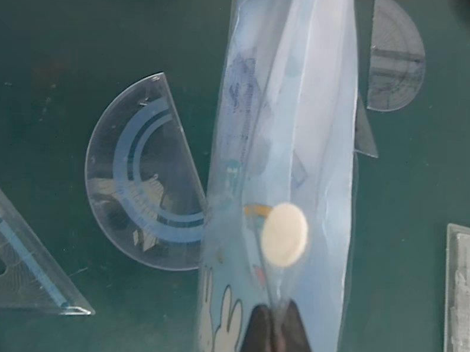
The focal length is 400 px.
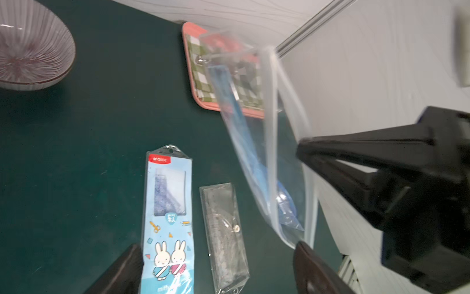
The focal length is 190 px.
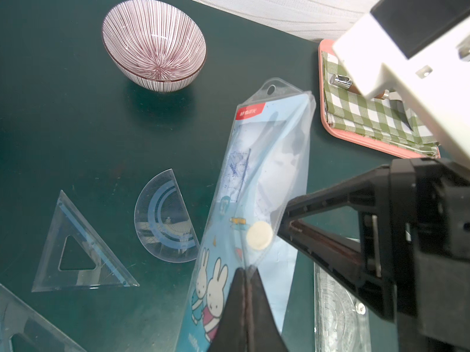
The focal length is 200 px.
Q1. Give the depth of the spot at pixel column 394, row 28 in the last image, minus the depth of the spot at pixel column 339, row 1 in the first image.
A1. -0.9 inches

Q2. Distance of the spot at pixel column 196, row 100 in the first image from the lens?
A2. 9.3 inches

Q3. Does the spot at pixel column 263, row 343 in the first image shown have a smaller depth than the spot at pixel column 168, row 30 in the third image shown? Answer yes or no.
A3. yes

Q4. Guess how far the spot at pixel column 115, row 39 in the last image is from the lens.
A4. 9.2 inches

